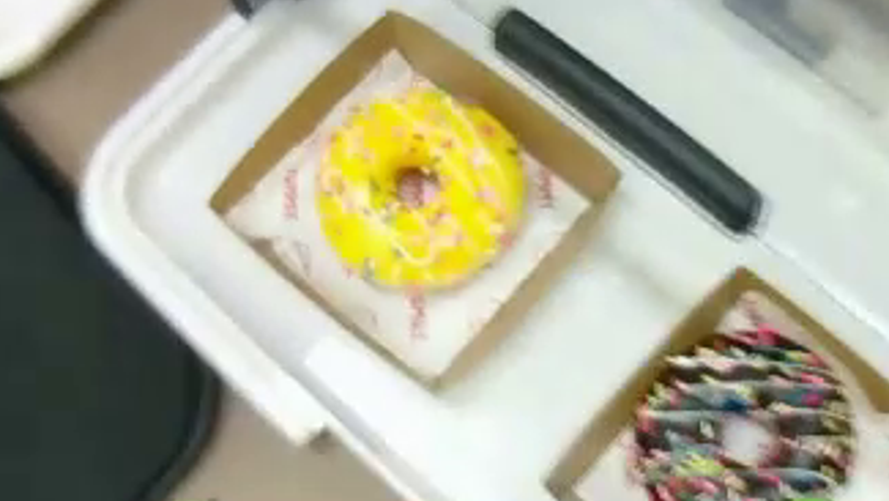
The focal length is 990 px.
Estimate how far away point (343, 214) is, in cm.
42.2
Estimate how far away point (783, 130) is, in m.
0.286
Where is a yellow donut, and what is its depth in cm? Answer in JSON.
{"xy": [417, 176], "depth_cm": 44.8}
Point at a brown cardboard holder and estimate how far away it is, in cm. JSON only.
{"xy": [455, 69], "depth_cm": 45.9}
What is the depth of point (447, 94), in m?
0.474
